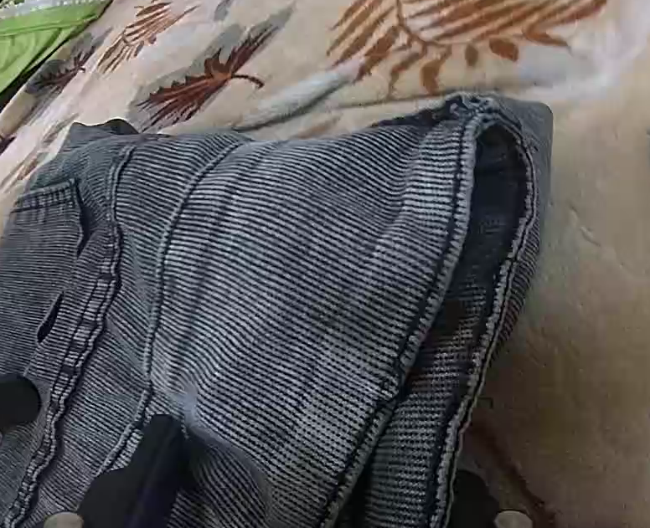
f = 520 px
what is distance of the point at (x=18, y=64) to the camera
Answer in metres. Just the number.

0.60

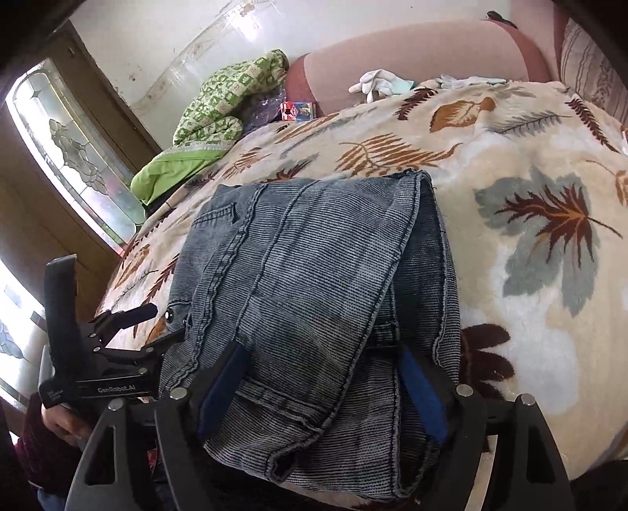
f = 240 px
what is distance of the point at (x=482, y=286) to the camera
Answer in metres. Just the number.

0.11

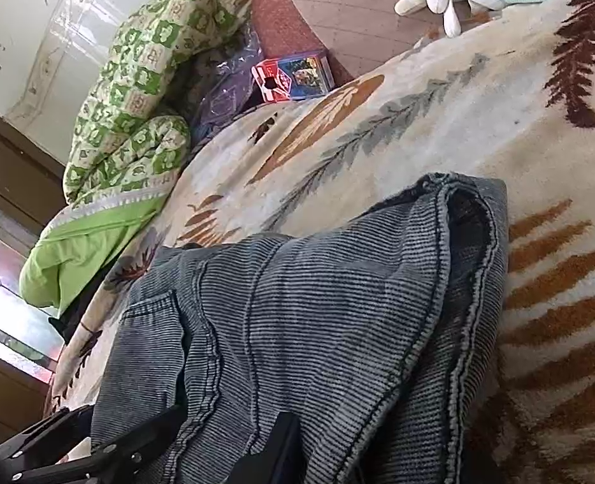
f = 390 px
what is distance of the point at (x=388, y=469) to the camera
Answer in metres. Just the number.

0.08

